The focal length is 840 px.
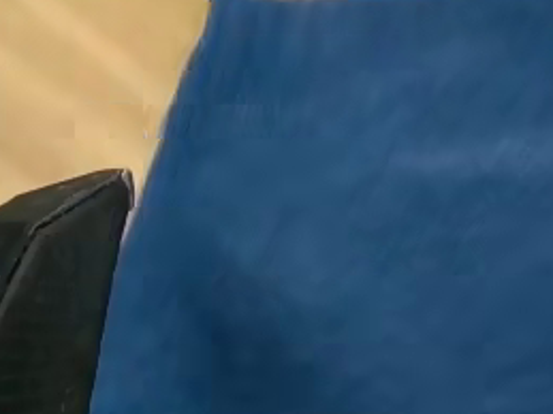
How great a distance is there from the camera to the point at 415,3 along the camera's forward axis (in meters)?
0.151

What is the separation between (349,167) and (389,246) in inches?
0.60

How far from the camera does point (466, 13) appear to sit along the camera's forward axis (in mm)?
148

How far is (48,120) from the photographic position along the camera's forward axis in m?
0.155

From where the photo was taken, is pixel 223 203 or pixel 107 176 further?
pixel 223 203

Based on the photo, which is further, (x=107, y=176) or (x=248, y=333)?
(x=248, y=333)

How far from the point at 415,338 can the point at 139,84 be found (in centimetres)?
6.7

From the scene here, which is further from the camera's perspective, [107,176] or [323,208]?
[323,208]

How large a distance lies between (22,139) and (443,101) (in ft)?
0.249

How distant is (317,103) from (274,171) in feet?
0.048

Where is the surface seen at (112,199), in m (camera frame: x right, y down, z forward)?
(-0.019, -0.001, 0.098)

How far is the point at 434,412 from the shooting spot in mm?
126

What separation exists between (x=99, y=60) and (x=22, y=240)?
0.084m

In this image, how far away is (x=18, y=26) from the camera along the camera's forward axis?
0.162m

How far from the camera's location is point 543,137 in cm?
13.8

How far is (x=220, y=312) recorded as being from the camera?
13.5cm

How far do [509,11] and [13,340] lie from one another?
0.353ft

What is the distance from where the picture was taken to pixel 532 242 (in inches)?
5.19

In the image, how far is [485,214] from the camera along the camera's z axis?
13.4cm

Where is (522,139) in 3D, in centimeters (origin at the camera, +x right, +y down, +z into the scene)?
(4.2, -1.1, 13.8)

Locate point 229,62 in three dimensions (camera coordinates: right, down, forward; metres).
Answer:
(-0.008, -0.026, 0.151)
